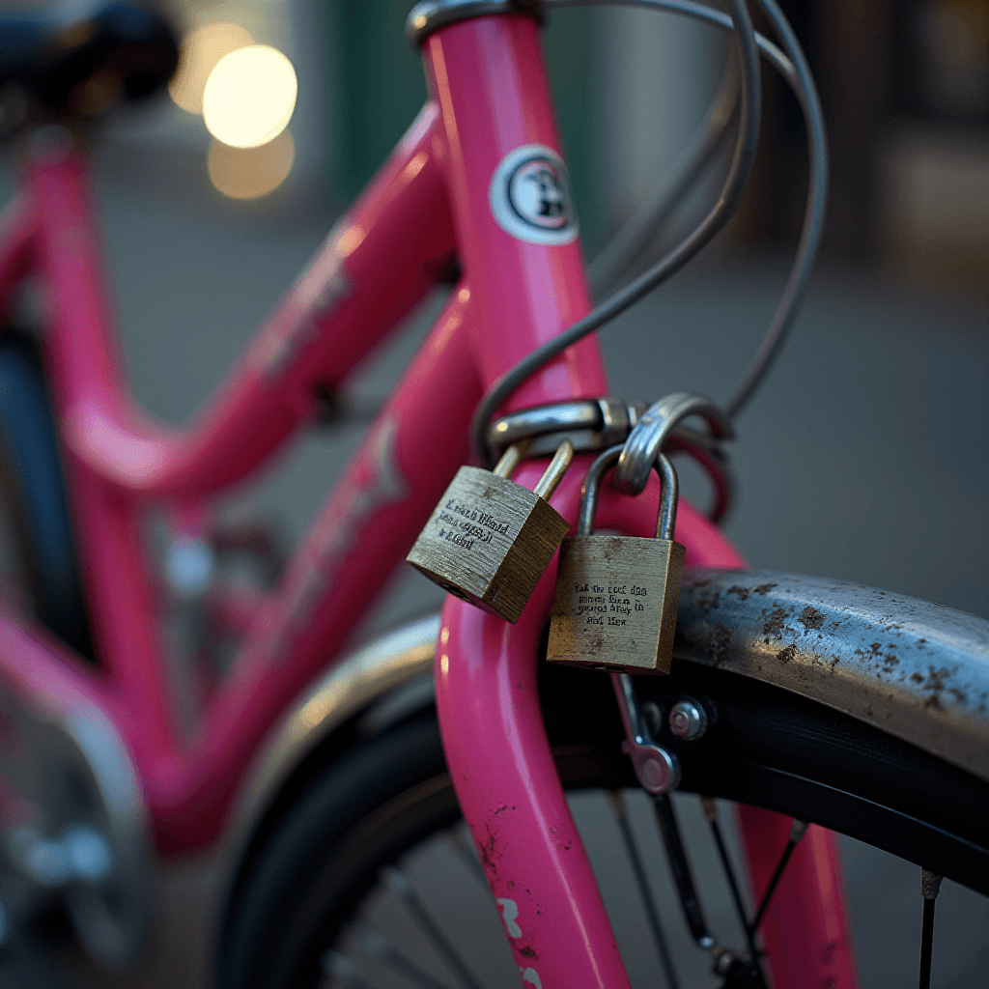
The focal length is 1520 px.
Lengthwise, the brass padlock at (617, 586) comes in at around 6.5 cm.
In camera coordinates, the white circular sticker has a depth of 52.6 cm.
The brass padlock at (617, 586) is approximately 3.6 cm in width.
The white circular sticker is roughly 2.9 cm across.
